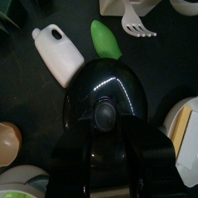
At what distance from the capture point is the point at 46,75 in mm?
179

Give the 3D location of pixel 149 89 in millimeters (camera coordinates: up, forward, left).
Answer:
(12, 212, -87)

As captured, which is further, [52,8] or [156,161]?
[52,8]

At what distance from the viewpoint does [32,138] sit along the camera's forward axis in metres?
0.181

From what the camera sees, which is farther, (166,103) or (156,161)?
(166,103)

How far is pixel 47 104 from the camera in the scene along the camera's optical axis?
182 millimetres

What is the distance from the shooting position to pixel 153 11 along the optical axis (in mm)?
203

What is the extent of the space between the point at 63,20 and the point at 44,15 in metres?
0.026

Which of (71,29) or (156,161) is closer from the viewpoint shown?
(156,161)

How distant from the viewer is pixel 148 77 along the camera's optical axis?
0.210 meters

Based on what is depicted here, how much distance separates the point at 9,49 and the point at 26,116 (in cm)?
7.4

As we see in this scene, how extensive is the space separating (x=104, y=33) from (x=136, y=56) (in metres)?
0.062

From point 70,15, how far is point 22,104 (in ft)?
0.395

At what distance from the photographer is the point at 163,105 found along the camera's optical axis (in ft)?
0.715

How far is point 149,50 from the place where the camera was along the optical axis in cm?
20.7

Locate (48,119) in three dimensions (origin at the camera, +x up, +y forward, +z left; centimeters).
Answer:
(-2.4, 18.3, 7.7)

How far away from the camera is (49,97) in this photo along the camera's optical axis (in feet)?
0.595
